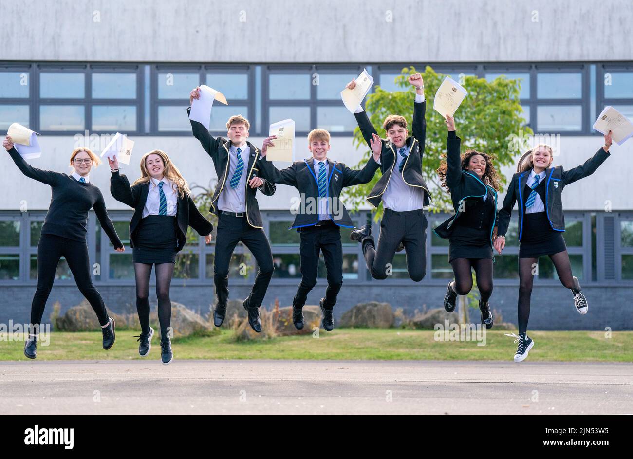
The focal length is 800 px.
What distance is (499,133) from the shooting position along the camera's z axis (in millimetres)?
17391

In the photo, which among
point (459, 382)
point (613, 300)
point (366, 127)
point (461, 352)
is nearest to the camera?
point (366, 127)

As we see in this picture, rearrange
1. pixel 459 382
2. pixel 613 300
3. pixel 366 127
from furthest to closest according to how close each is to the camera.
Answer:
pixel 613 300 → pixel 459 382 → pixel 366 127

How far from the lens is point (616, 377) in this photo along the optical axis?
46.7 feet

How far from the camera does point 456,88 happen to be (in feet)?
31.3

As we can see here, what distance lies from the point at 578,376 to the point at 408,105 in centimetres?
706

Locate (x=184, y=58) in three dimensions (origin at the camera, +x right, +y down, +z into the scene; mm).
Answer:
(-3894, -5034, 23531)

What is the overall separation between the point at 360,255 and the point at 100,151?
7.99m

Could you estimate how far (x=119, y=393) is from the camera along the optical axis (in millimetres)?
11305

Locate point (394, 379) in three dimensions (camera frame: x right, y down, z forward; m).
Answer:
(1.32, 2.56, 13.59)

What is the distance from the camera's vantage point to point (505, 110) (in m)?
17.3

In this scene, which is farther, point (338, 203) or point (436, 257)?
point (436, 257)

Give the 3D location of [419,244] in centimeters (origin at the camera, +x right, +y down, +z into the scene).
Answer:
(131, 19, 1012)

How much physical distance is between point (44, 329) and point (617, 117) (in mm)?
18012

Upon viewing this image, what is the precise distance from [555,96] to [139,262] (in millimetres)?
17311

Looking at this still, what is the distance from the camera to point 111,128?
2384 cm

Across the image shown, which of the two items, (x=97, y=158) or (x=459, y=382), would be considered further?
(x=459, y=382)

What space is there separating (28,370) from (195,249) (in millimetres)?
8685

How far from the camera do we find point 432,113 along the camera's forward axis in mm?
17578

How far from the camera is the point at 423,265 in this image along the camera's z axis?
33.1 ft

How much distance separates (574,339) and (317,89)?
10204 millimetres

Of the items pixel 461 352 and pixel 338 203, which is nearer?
pixel 338 203

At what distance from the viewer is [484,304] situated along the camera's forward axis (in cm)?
1084
